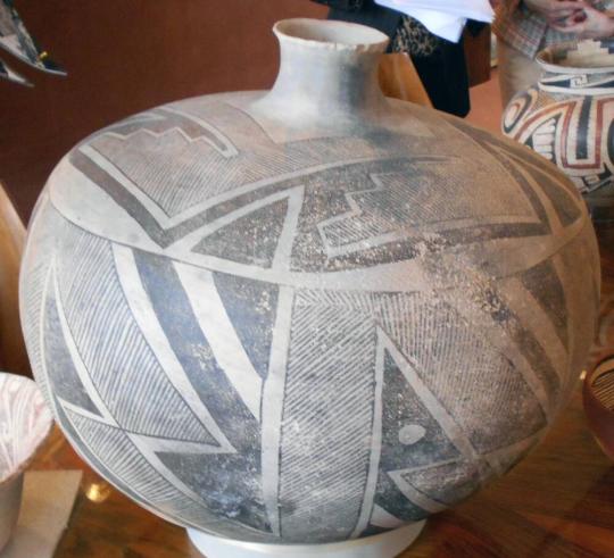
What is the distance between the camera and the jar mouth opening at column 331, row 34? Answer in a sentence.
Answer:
The camera sees the jar mouth opening at column 331, row 34 at a depth of 96.4 centimeters.
